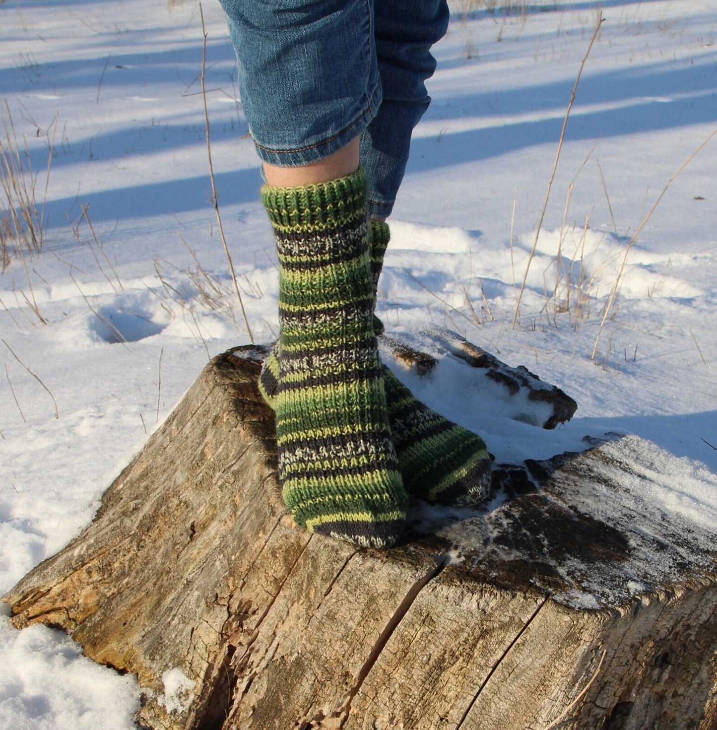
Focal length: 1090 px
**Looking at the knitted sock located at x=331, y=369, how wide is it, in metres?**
Roughly 0.098 metres

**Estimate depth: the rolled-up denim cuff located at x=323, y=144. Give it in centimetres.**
Roughly 96.4 centimetres

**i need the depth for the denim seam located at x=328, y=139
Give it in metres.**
Roughly 0.963 metres

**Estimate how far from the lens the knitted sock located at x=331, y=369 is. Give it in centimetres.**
Roughly 104.5 centimetres

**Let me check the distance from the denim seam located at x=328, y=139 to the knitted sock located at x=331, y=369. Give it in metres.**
Roughly 0.220 metres

